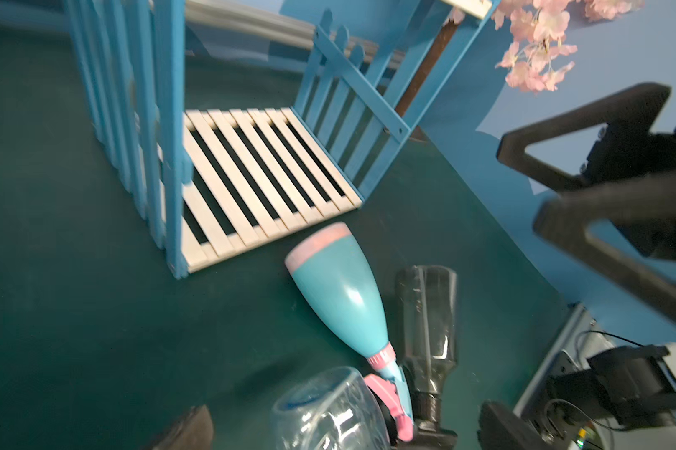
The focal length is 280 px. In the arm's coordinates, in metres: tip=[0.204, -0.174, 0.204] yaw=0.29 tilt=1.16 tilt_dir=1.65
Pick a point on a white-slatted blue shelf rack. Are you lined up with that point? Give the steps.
White-slatted blue shelf rack: pixel (254, 173)
Going straight down, the gripper lands at: (243, 441)
Offset right in the image ≈ -0.047 m, after correcting for the viewing angle (in raw pixels, the point is right of the landing spot)
Offset up in the image ≈ 0.272 m
Image right, in the arm's axes = (cos(yaw), sin(yaw)) = (cos(0.29), sin(0.29)) = (0.958, 0.286)
Image up, in the arm's axes = (-sin(yaw), cos(yaw)) = (-0.286, 0.958)
Move = offset right × image right + offset up × image up = -0.047 × (0.958, 0.286) + 0.272 × (-0.286, 0.958) = (-0.123, 0.247) m
Target = tip + move = (0.204, -0.174) + (-0.123, 0.247) = (0.081, 0.073) m
Distance to move = √((-0.123)² + 0.247²) = 0.276 m
Lined up (within 0.02 m)? 0.276 ≥ 0.02, so no
